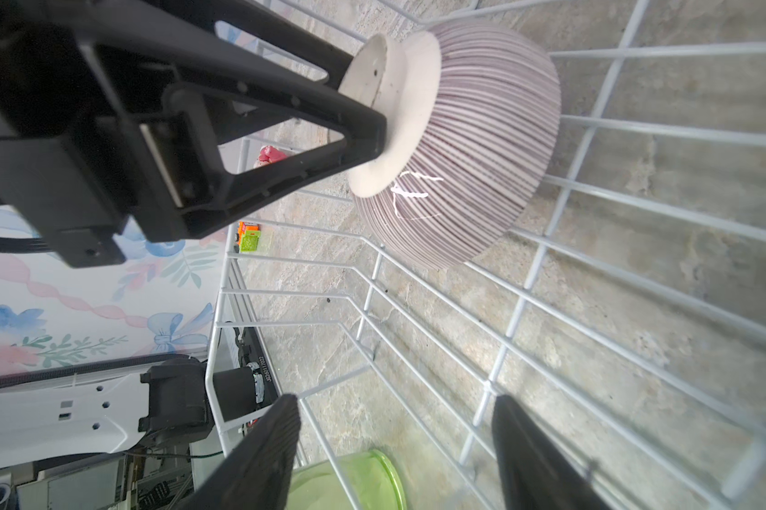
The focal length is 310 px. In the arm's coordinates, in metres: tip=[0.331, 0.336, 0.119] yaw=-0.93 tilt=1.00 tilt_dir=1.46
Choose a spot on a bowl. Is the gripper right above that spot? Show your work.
Bowl: at (491, 144)
Spot straight below the gripper: (537, 356)
Gap right in the picture ≈ 0.024 m (measured parallel to the ground, though from here the point appears left of the landing spot)
Gap up in the picture ≈ 0.081 m
Picture right, in the arm's axes = (cos(yaw), sin(yaw)) = (cos(-0.93), sin(-0.93)) = (0.598, -0.802)
Picture up, in the arm's axes = (-sin(yaw), cos(yaw)) = (0.802, 0.598)
Move = gap right · picture right + gap up · picture up = 0.024 · (0.598, -0.802) + 0.081 · (0.802, 0.598) = (0.079, 0.029) m
Goal = tip + move = (0.331, 0.336) + (0.079, 0.029) = (0.410, 0.365) m
Length of the move = √(0.079² + 0.029²) = 0.084 m
Lined up (within 0.02 m)? 0.084 ≥ 0.02, so no
